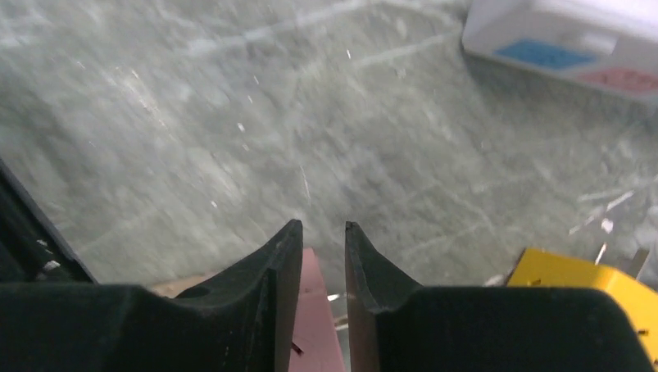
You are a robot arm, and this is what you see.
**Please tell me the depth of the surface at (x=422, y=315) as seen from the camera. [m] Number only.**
0.03

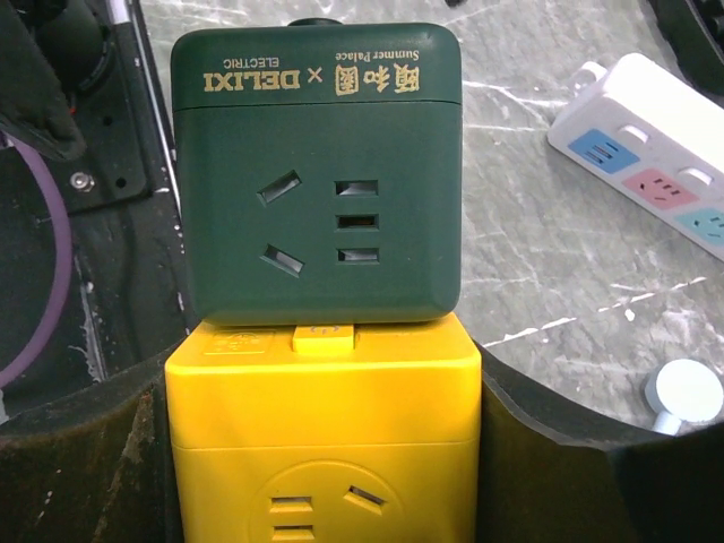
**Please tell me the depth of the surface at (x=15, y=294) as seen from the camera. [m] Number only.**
0.28

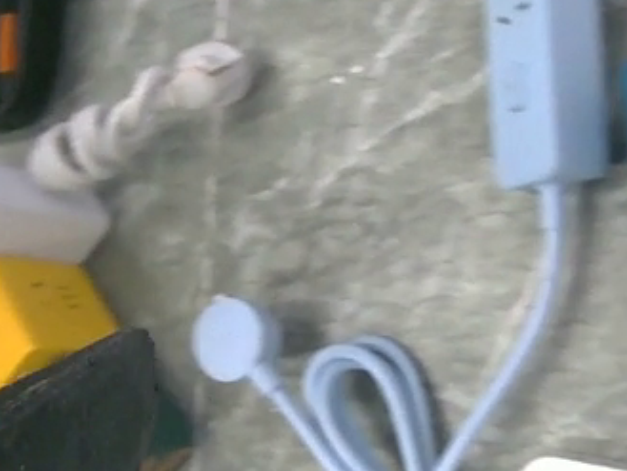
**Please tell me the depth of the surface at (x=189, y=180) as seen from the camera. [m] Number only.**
0.43

